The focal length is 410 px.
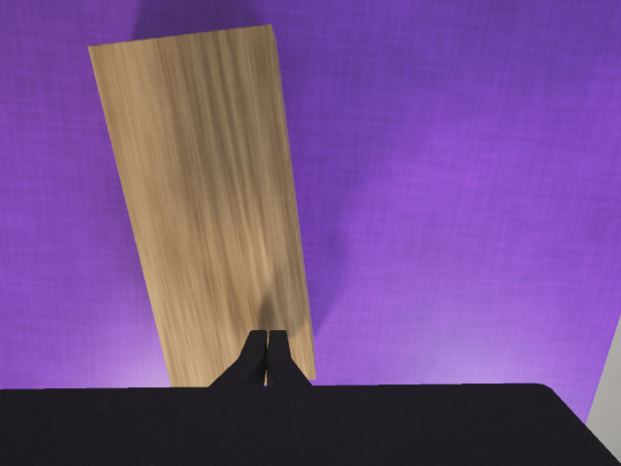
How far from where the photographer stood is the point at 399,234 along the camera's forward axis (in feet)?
0.565

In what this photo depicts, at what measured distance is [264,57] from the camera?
0.409 feet

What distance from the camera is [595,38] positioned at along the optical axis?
15.3 centimetres

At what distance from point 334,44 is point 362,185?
2.14 inches

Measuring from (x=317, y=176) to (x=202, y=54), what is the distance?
0.205 feet

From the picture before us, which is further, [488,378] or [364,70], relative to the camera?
[488,378]

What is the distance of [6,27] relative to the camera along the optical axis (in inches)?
5.77

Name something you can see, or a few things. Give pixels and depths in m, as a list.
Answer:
- block (209, 193): 0.136 m

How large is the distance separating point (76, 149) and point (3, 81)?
1.33 inches

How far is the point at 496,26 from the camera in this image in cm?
15.1

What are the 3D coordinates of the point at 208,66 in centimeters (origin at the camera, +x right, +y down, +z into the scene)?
(-3.1, -5.1, 12.5)

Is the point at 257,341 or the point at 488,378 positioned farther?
the point at 488,378

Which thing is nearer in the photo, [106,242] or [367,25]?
[367,25]

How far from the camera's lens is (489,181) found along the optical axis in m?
0.167

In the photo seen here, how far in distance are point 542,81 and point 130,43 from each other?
148 mm

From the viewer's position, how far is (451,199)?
169 millimetres

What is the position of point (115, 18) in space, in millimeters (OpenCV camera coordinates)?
(-70, -77, 147)

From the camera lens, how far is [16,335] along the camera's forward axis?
0.181 metres
